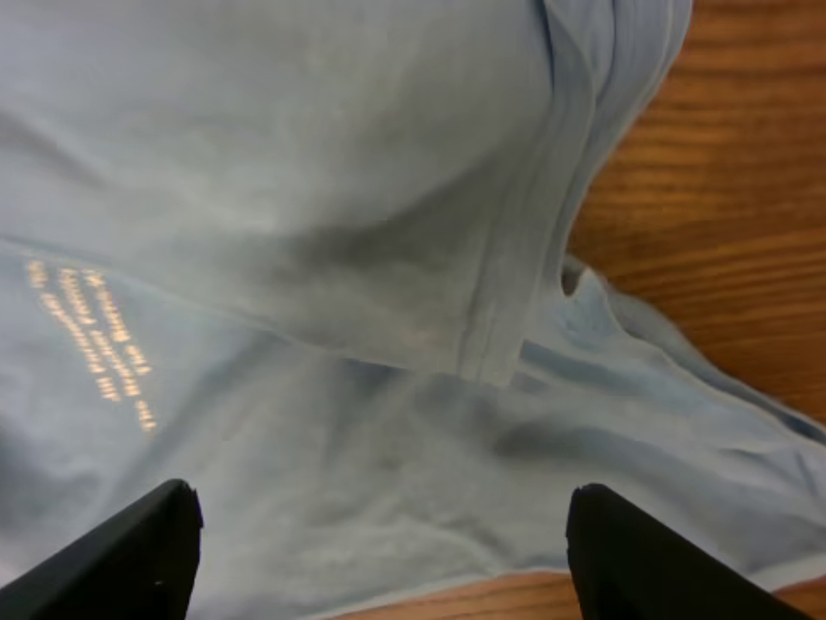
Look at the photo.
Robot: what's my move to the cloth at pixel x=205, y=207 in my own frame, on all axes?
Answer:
2.3 inches to the left, 1.0 inches up and 4.3 inches forward in the hand's frame.
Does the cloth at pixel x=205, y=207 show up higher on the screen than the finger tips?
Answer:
Yes.
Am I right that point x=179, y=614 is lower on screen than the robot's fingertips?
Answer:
Yes.
